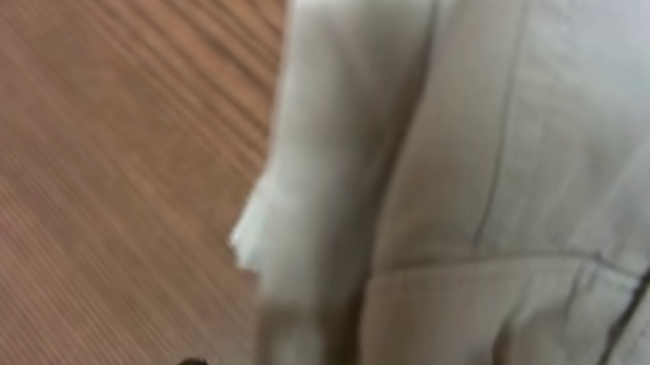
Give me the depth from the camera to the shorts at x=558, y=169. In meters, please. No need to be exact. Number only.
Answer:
0.13
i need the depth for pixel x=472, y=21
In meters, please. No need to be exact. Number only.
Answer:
0.14
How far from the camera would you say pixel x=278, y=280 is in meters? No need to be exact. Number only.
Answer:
0.15
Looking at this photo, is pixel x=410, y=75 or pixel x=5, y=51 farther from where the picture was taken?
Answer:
pixel x=5, y=51
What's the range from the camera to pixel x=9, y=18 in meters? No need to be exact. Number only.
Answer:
0.20
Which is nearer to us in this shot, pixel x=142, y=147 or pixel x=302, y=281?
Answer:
pixel x=302, y=281
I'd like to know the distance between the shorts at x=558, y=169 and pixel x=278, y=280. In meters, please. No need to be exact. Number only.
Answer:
0.09
